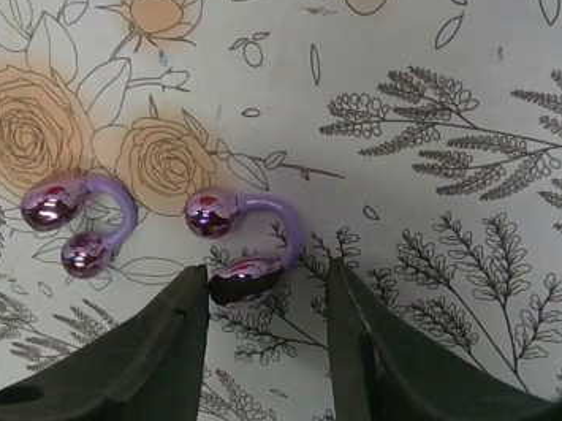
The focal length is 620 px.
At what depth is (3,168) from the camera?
6.82 inches

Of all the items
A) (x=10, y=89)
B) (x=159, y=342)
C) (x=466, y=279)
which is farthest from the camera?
(x=10, y=89)

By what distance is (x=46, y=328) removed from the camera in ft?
0.63

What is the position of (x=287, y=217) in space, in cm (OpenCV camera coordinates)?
(0.1, 0.2, 15.0)

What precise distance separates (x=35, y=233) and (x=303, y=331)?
0.270 feet

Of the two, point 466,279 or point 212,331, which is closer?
point 466,279

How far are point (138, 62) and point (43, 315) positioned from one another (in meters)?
0.09

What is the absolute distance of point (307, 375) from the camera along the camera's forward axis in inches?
6.54

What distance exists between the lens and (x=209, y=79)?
14.5cm

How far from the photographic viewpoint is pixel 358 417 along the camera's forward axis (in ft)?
0.30

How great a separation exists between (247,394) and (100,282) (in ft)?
0.17

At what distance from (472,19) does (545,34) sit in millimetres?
14

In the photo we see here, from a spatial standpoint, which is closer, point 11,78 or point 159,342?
point 159,342

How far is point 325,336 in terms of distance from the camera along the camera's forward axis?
160 mm

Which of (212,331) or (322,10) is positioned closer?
(322,10)

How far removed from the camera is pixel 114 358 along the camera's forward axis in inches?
3.49

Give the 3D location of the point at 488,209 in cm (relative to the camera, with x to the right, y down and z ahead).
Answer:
(4.5, 0.0, 13.5)

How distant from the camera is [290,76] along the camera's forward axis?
0.454 ft

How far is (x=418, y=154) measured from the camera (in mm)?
136

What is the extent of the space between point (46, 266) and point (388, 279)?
0.10 meters

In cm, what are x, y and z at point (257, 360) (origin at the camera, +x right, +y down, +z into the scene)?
(-0.6, 4.1, 17.0)

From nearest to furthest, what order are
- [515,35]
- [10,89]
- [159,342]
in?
[159,342] → [515,35] → [10,89]

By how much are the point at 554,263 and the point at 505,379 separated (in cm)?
3.2
